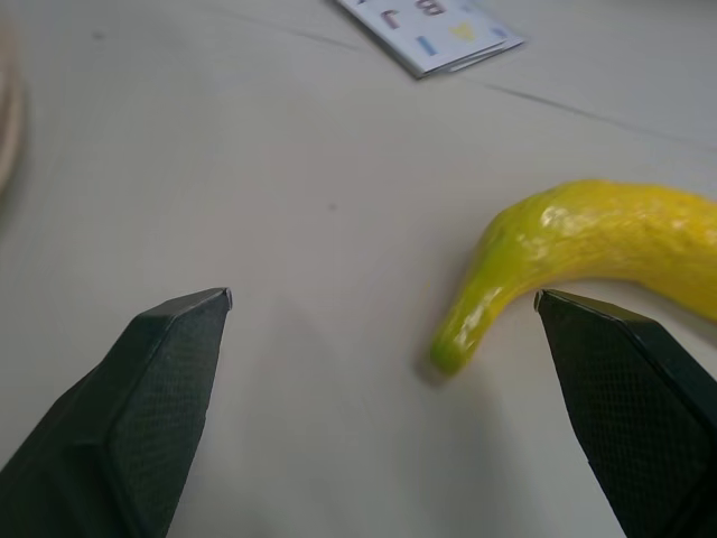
i need the depth for the banana seen at [584, 252]
A) 32.5 centimeters
B) 13.3 centimeters
C) 20.8 centimeters
Answer: B
Give me the range from the camera to the spot at pixel [408, 31].
A) 23.9 centimeters
B) 33.9 centimeters
Answer: A
What's the camera depth reading for the spot at pixel [298, 480]?
A) 11.2 centimeters
B) 17.9 centimeters
Answer: A
How far does the camera sit from the spot at pixel [109, 361]?
A) 2.1 centimeters
B) 6.4 centimeters
C) 1.2 centimeters
D) 3.6 centimeters
Answer: B
what is distance between the spot at pixel [109, 361] and the banana seen at [584, 252]
A) 24.0 centimeters
B) 12.8 centimeters
Answer: B
Tell me which of the spot at pixel [477, 429] and the spot at pixel [621, 337] sits nearer to the lens.
A) the spot at pixel [621, 337]
B) the spot at pixel [477, 429]
Answer: A
From where the camera stands, is the spot at pixel [324, 461] or the spot at pixel [537, 100] closer?
A) the spot at pixel [537, 100]
B) the spot at pixel [324, 461]
Answer: B
